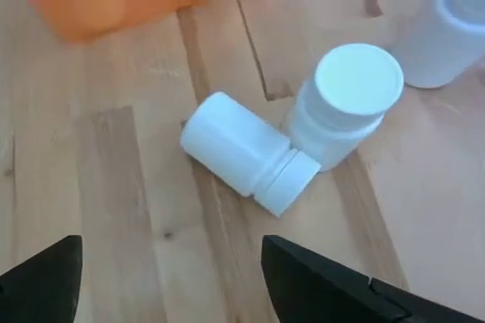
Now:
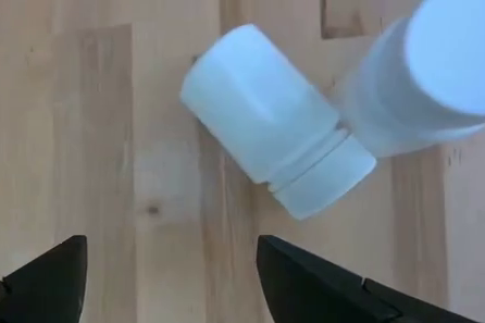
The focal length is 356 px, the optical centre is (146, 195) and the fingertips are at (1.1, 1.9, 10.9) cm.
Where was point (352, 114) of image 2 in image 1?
[298, 138]
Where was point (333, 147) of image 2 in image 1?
[290, 159]
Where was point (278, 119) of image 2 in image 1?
[250, 146]
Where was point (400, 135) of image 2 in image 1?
[329, 141]
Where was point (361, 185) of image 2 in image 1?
[315, 182]
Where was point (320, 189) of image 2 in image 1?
[288, 188]
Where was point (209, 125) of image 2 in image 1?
[203, 159]
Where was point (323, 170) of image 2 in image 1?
[287, 174]
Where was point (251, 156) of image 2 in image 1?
[237, 175]
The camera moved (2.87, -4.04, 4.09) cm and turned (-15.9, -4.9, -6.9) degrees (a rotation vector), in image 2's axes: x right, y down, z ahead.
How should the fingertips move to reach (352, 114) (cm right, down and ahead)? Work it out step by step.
Match in image 1: (298, 138)
Lens distortion: small
Without the rotation = (298, 138) rotated by (15.9, 4.9, 6.9) degrees = (363, 48)
Shift in y = 48 - 114 = -66 px
Pixels from centre = 48 - 195 = -147 px
Depth = (focal length * move down - pixels from centre * move ahead) / shift = (356 * (-4.04) - (-147) * 4.09) / (-66) = (-1438.24 - (-601.23)) / (-66) = -837.01 / (-66) = 12.7 cm
Right of the camera = (x - centre x) * depth / focal length = (352 - 146) * 12.7 / 356 = 7.3 cm
Down from the camera = (y - centre y) * depth / focal length = (114 - 195) * 12.7 / 356 = -2.9 cm
Offset = (right, down, depth) - fingertips = (7.3, -2.9, 12.7) - (1.1, 1.9, 10.9) = (6.2, -4.8, 1.8) cm
Between the fingers? no
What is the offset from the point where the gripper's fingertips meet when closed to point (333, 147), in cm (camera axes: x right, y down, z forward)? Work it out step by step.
Match in image 1: (290, 159)
Lens distortion: small
Without the rotation = (290, 159) rotated by (15.9, 4.9, 6.9) degrees = (348, 72)
Shift in y = 72 - 147 = -75 px
Pixels from centre = 72 - 195 = -123 px
Depth = (focal length * move down - pixels from centre * move ahead) / shift = (356 * (-4.04) - (-123) * 4.09) / (-75) = (-1438.24 - (-503.07)) / (-75) = -935.17 / (-75) = 12.5 cm
Right of the camera = (x - centre x) * depth / focal length = (333 - 146) * 12.5 / 356 = 6.6 cm
Down from the camera = (y - centre y) * depth / focal length = (147 - 195) * 12.5 / 356 = -1.7 cm
Offset = (right, down, depth) - fingertips = (6.6, -1.7, 12.5) - (1.1, 1.9, 10.9) = (5.5, -3.6, 1.6) cm
Between the fingers? no
